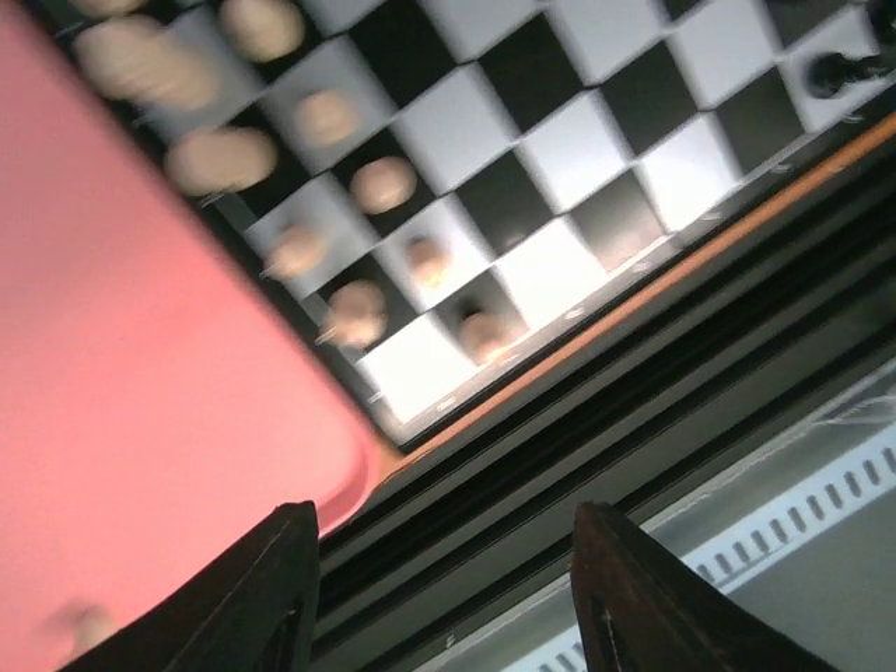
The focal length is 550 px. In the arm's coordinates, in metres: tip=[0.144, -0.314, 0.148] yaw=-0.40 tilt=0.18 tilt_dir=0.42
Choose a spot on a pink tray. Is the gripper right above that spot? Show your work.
Pink tray: pixel (165, 413)
Going straight down, the gripper lands at: (407, 335)
Offset right in the image ≈ -0.099 m
Offset up in the image ≈ -0.034 m
Image right, in the arm's axes = (cos(yaw), sin(yaw)) = (cos(-0.40), sin(-0.40)) = (0.921, -0.389)
Image up, in the arm's axes = (-sin(yaw), cos(yaw)) = (0.389, 0.921)
Move = offset right × image right + offset up × image up = -0.099 × (0.921, -0.389) + (-0.034) × (0.389, 0.921) = (-0.104, 0.007) m
Goal = tip + move = (0.144, -0.314) + (-0.104, 0.007) = (0.040, -0.307) m
Distance to move = √((-0.104)² + 0.007²) = 0.104 m
Lined up (within 0.02 m)? 0.104 ≥ 0.02, so no
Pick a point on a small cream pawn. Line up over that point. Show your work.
Small cream pawn: pixel (356, 318)
Going straight down, the gripper lands at: (407, 335)
Offset right in the image ≈ -0.018 m
Offset up in the image ≈ 0.007 m
Image right, in the arm's axes = (cos(yaw), sin(yaw)) = (cos(-0.40), sin(-0.40)) = (0.921, -0.389)
Image up, in the arm's axes = (-sin(yaw), cos(yaw)) = (0.389, 0.921)
Move = offset right × image right + offset up × image up = -0.018 × (0.921, -0.389) + 0.007 × (0.389, 0.921) = (-0.014, 0.013) m
Goal = tip + move = (0.144, -0.314) + (-0.014, 0.013) = (0.130, -0.301) m
Distance to move = √((-0.014)² + 0.013²) = 0.019 m
Already lined up (within 0.02 m)? 0.019 < 0.02, so yes
